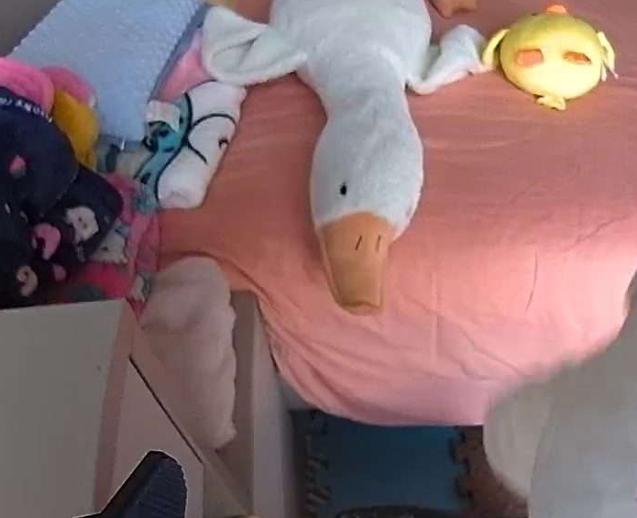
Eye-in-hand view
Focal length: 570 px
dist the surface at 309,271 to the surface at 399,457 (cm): 46.7
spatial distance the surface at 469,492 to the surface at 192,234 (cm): 64.0
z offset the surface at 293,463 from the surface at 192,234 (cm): 22.2
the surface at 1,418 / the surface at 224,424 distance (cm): 34.5
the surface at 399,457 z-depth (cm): 96.5
